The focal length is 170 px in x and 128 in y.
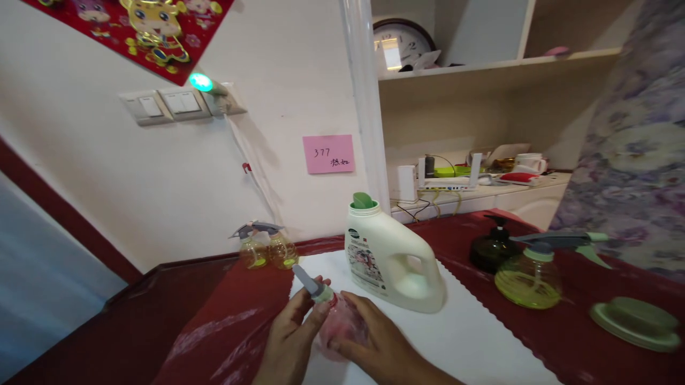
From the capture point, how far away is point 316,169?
503 millimetres

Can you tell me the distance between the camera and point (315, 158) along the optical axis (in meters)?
0.488

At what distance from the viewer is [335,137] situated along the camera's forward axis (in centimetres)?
47.0

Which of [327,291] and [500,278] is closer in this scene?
[327,291]

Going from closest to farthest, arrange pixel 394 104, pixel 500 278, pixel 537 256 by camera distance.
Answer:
pixel 537 256 → pixel 500 278 → pixel 394 104

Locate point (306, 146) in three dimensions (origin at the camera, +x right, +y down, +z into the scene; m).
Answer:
(-0.086, -0.169, 0.471)

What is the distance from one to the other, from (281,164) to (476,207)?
29.38 inches

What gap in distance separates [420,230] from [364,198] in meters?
0.405

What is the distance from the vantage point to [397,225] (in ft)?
0.941

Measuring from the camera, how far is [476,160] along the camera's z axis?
59.9 centimetres

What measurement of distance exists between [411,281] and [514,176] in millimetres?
748

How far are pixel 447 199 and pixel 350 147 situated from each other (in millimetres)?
446

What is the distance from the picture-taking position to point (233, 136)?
0.435 metres

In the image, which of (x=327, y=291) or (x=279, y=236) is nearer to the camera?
(x=327, y=291)

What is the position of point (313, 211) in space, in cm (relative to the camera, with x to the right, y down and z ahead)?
(-8.0, 8.8, 56.4)

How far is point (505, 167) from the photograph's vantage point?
87.6 cm

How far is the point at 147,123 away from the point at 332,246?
25.58 inches

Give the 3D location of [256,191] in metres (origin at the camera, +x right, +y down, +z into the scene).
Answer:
(-0.245, -0.001, 0.513)

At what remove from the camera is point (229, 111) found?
418 mm

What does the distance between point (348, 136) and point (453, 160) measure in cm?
82.0

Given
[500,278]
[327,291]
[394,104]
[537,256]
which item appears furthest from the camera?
[394,104]

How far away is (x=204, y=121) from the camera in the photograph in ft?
1.398

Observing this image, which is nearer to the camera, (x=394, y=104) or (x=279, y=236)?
(x=279, y=236)
